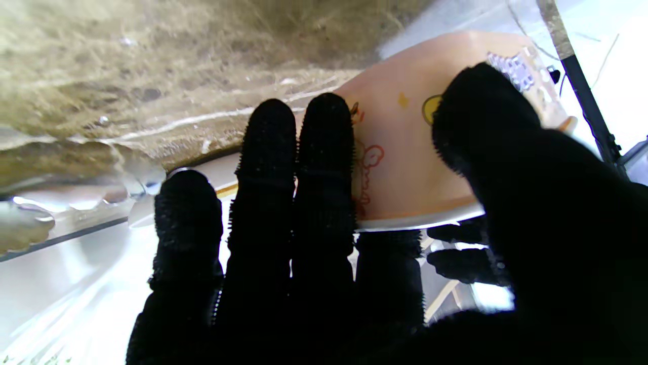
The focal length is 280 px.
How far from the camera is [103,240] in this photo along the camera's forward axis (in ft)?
1.773

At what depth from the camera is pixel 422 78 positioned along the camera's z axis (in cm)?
9.9

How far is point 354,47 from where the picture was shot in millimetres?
164

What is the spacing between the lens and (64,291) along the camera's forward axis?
48.9 centimetres

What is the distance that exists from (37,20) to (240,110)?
0.122 metres

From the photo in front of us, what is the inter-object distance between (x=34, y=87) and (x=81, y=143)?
5.9cm

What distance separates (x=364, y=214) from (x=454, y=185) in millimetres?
33

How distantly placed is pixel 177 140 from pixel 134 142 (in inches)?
1.26

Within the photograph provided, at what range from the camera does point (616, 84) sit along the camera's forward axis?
27.76 inches

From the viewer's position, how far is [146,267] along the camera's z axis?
573 mm

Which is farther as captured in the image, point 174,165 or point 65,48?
point 174,165

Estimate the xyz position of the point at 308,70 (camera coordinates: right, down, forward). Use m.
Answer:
(-0.004, -0.068, 0.170)

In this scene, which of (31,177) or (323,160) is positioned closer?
(323,160)

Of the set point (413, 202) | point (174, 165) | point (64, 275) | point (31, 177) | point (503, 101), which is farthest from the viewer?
point (64, 275)

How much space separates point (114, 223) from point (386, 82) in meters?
0.632

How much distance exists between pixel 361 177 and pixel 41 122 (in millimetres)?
138

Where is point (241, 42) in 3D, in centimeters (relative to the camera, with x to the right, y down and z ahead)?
(-3.1, -5.8, 11.5)

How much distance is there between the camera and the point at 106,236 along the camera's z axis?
0.545 meters

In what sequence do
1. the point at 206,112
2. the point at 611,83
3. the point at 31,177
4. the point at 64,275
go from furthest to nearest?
the point at 611,83
the point at 64,275
the point at 206,112
the point at 31,177

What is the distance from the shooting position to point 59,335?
47.1 centimetres

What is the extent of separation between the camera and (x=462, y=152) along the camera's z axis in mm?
68

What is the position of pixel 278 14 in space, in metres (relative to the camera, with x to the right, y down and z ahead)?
(-0.014, -0.065, 0.107)
